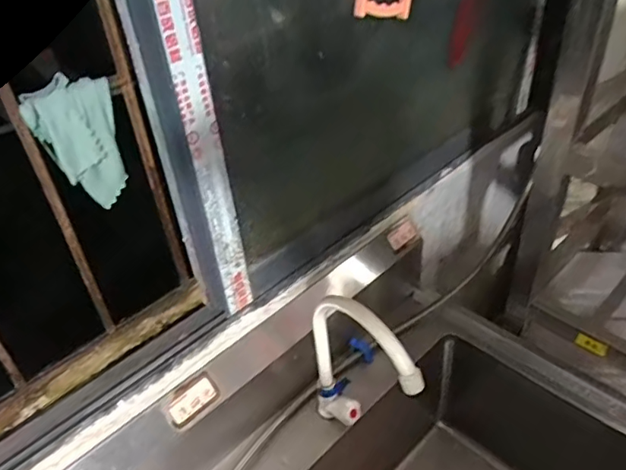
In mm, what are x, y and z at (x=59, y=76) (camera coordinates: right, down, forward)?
(-282, -176, 587)

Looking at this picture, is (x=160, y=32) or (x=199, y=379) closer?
(x=160, y=32)

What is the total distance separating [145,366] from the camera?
71.5 centimetres

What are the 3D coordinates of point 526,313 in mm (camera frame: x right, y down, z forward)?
(359, 132, 888)

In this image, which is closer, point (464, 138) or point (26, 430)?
point (26, 430)

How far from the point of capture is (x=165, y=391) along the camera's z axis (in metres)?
0.695

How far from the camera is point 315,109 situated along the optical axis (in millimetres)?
881

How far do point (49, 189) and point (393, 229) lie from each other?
557 mm

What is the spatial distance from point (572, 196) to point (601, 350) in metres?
0.448

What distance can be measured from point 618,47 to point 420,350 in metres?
0.674

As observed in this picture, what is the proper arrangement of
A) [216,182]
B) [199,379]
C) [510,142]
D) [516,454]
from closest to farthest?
1. [216,182]
2. [199,379]
3. [516,454]
4. [510,142]

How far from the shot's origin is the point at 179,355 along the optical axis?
72.4 cm

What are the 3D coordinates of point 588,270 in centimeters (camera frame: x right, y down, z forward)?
(58.2, 7.5, 111.5)

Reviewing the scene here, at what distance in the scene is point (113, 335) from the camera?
0.779m

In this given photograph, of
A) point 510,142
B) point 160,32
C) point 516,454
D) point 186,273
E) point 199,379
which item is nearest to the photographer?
point 160,32

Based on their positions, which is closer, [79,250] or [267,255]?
[79,250]

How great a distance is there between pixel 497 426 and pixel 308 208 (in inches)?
21.00

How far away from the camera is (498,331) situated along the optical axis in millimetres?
922

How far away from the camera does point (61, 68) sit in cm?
59.1

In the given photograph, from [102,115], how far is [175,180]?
0.111 metres

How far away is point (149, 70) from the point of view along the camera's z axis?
22.08 inches

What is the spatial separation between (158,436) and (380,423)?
1.139ft

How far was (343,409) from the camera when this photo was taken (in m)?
0.785
